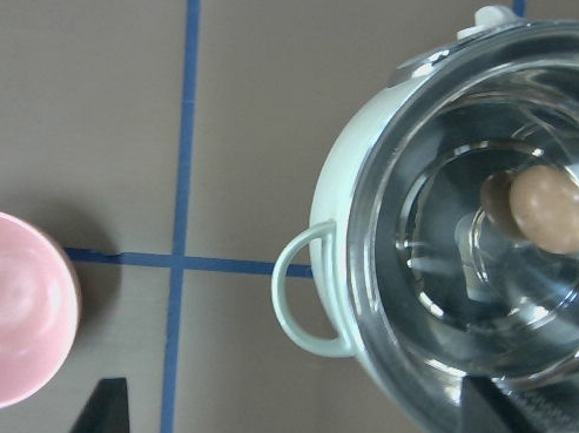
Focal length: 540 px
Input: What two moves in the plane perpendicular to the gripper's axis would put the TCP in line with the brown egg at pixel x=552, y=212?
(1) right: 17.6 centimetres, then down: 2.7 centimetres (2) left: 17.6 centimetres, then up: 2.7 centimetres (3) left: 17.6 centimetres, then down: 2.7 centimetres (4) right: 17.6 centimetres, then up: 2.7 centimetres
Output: (4)
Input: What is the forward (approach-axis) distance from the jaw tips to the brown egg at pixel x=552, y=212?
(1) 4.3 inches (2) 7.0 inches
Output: (2)
